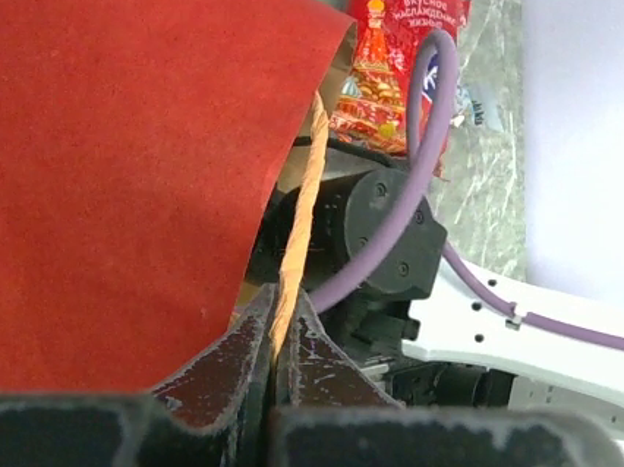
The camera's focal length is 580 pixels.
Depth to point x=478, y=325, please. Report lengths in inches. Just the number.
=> 12.4
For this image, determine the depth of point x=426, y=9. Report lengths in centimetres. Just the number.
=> 54.5
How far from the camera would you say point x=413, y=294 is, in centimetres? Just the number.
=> 27.1
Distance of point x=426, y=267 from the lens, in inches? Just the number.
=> 10.7
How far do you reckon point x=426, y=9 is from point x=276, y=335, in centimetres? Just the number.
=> 51.0
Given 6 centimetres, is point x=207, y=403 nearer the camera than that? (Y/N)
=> N
